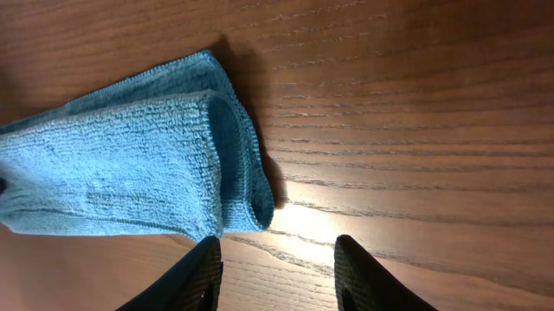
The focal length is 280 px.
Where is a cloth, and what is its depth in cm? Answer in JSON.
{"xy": [133, 162], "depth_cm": 17.0}
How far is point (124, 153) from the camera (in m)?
0.168
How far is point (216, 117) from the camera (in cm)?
14.2
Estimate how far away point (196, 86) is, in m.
0.170
